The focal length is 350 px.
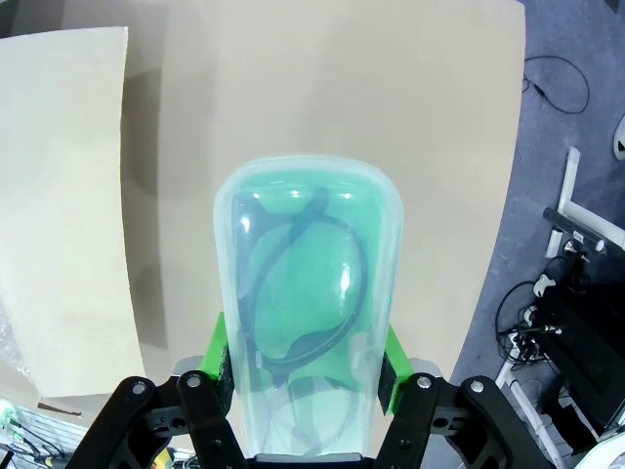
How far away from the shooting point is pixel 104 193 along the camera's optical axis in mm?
241

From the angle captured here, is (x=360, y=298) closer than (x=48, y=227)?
Yes

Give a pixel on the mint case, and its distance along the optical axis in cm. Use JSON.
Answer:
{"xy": [307, 293], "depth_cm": 10.9}

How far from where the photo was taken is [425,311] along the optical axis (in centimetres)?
35.8

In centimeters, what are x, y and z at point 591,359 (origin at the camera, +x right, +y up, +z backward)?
(97.0, -40.8, -91.4)

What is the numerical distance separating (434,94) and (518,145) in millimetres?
1038

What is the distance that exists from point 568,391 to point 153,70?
7.555 ft

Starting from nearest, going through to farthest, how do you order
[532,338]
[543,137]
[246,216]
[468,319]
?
1. [246,216]
2. [468,319]
3. [543,137]
4. [532,338]

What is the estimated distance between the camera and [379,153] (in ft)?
0.965

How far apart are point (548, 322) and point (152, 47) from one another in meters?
1.476

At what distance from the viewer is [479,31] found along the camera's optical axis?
0.254m

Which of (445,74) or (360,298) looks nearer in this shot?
(360,298)

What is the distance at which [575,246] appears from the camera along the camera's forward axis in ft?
3.959

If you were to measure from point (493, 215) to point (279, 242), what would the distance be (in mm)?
286

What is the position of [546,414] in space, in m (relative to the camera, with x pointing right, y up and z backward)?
(1.297, -0.959, -1.499)

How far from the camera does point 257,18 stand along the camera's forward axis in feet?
0.809

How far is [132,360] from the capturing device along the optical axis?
11.99 inches

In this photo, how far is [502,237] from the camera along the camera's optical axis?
3.989ft
